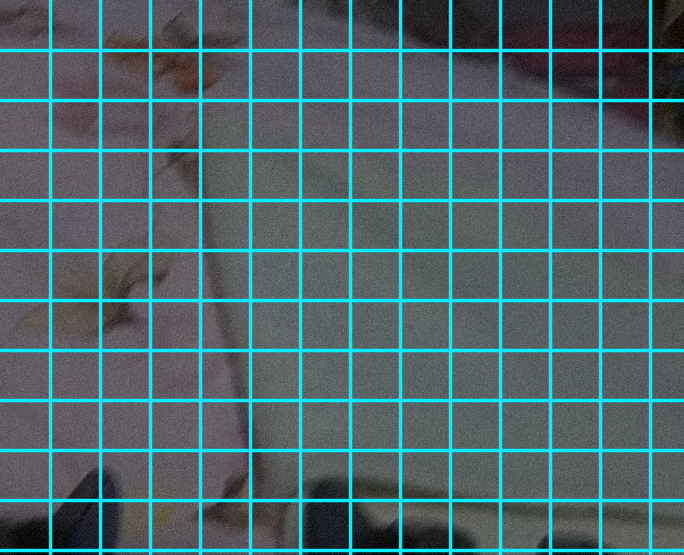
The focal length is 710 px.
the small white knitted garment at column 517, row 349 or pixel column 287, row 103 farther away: pixel column 287, row 103
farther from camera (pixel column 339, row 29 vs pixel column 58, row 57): pixel column 339, row 29
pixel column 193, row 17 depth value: 34.7 centimeters
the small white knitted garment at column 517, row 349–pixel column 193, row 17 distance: 23.8 centimeters
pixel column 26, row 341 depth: 15.6 centimeters
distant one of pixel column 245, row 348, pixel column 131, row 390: pixel column 245, row 348
